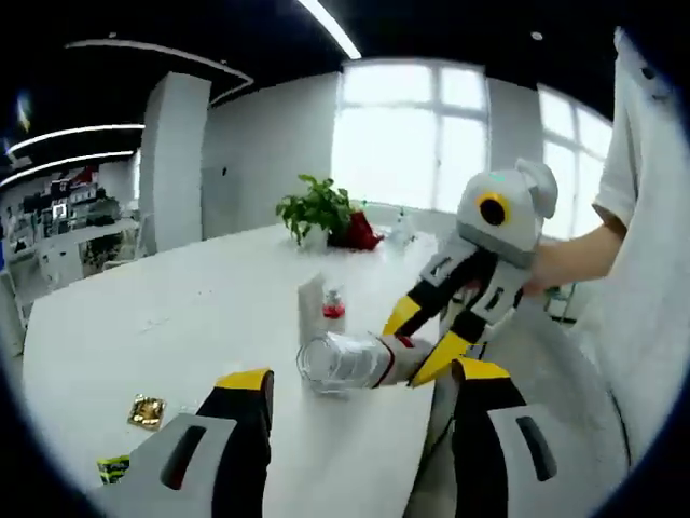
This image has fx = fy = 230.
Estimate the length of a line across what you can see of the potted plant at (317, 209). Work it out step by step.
True span ≈ 31.2 cm
Opposite edges: (295, 239), (334, 187)
Span in pixels = √((334 − 295)² + (239 − 187)²) = 65 px
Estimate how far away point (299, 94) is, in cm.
235.0
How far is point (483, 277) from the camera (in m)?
0.193
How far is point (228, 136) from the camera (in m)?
2.815
